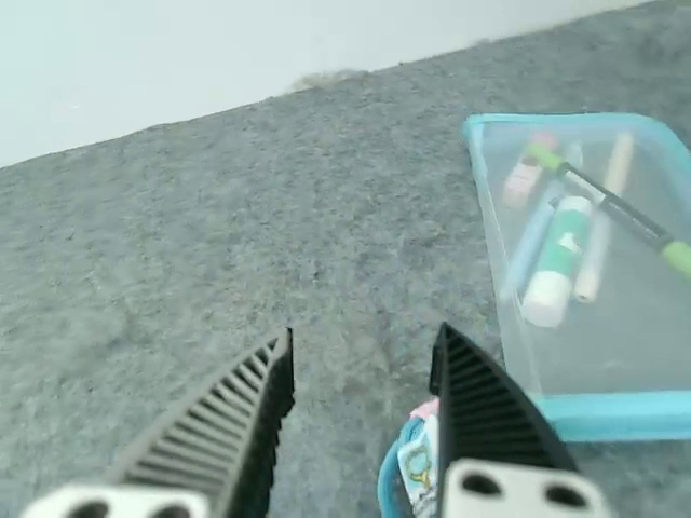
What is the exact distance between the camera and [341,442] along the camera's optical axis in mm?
213

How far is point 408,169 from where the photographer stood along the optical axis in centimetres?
30.7

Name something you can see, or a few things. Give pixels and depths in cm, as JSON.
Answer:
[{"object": "pouch", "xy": [583, 259], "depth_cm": 25.0}]

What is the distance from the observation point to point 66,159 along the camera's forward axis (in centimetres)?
37.7

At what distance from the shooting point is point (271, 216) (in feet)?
1.00

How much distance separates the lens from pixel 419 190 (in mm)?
294

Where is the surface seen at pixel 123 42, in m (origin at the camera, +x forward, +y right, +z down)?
(0.362, -0.163, -0.163)

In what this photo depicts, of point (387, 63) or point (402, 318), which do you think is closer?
point (402, 318)

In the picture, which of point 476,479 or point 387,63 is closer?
point 476,479

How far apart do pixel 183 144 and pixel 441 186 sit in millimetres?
197

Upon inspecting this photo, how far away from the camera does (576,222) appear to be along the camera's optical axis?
0.868 ft

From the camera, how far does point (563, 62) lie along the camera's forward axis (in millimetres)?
344

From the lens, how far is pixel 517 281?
249 mm

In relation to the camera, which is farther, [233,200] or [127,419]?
[233,200]

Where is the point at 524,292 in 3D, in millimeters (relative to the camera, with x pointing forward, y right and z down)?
(244, 90, 15)

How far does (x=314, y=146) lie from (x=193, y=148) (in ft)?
0.30

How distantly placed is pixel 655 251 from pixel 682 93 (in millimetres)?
129

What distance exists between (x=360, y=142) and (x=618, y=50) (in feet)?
0.63
